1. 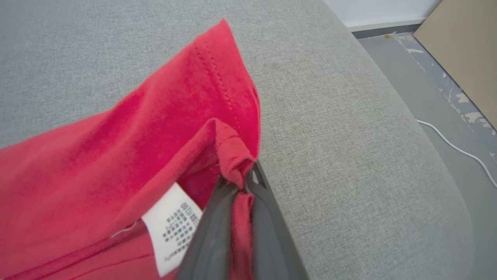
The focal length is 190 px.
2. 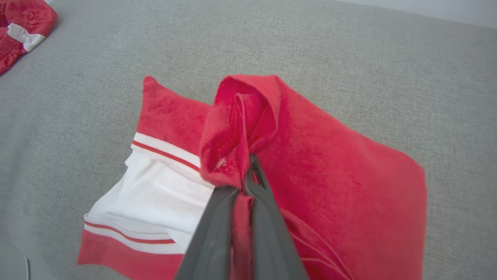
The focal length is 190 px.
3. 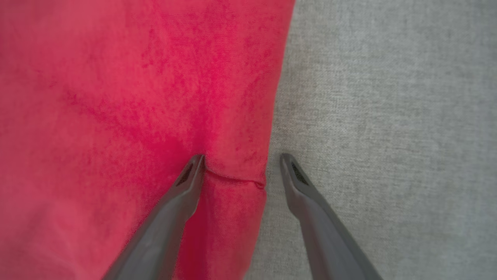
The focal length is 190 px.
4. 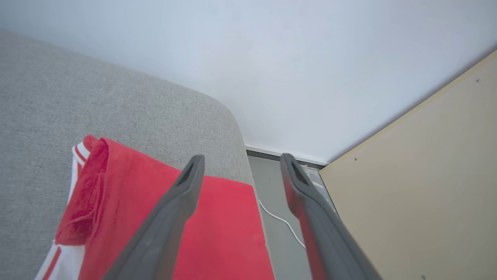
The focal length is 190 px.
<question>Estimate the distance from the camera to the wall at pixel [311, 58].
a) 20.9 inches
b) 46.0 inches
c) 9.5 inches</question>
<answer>a</answer>
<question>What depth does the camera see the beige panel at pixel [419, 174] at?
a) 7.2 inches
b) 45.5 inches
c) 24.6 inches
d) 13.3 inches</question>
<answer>c</answer>
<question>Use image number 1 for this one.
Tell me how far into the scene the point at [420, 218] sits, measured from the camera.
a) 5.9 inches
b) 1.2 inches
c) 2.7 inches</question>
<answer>a</answer>
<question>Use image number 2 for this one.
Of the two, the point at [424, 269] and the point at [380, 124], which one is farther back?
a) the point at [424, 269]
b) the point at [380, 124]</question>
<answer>b</answer>
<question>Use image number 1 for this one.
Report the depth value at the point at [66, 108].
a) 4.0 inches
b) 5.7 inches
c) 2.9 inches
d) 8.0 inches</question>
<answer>b</answer>
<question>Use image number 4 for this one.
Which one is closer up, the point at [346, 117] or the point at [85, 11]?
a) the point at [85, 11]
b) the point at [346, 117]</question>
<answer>a</answer>
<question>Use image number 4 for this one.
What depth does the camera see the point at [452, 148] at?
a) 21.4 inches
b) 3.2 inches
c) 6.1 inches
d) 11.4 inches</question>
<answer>a</answer>
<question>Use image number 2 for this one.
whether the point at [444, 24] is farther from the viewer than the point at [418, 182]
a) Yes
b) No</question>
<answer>a</answer>
